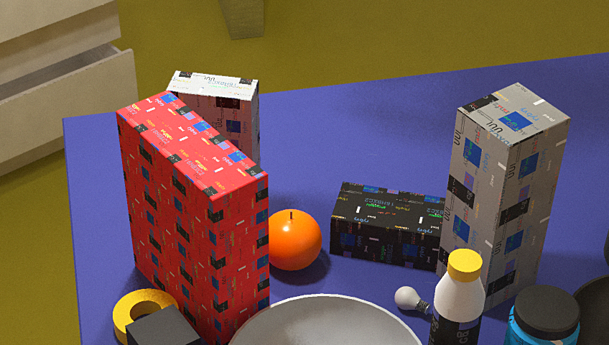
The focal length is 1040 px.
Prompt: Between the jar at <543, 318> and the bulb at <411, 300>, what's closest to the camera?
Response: the jar

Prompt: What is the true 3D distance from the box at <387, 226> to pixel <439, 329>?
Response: approx. 157 millimeters

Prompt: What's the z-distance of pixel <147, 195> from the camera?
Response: approx. 1003 millimeters

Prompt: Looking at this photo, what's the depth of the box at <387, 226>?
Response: approx. 1088 millimeters

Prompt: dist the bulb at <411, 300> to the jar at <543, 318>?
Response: approx. 173 millimeters

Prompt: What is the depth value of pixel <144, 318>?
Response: approx. 985 millimeters

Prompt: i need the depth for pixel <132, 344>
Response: approx. 979 millimeters

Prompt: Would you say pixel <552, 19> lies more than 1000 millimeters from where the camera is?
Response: yes

